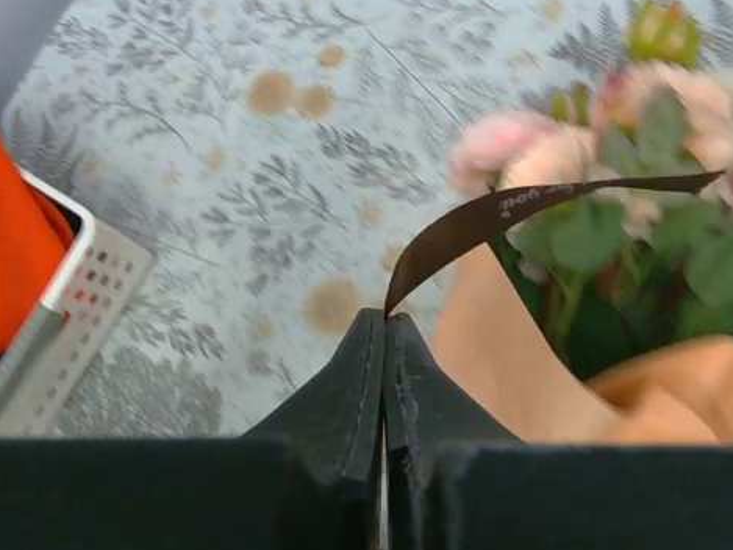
1. How far do you reckon the spot at pixel [607, 0] is from the spot at pixel [622, 99] in millimetres?
173 mm.
2. Tell me which of the spot at pixel [308, 486] and the spot at pixel [607, 0] is more distant from the lens.
The spot at pixel [607, 0].
3. what is distance of the spot at pixel [96, 89] to the camera
Measure in millimetres.
576 mm.
4. What distance is the spot at pixel [157, 152] from the camera at in millimetres?
538 mm.
5. How far does the camera sit from the spot at pixel [622, 99] in millimetres?
322 mm.
6. Quick one: the spot at pixel [724, 238] nearer the lens than the spot at pixel [39, 266]? Return a boolean.
True
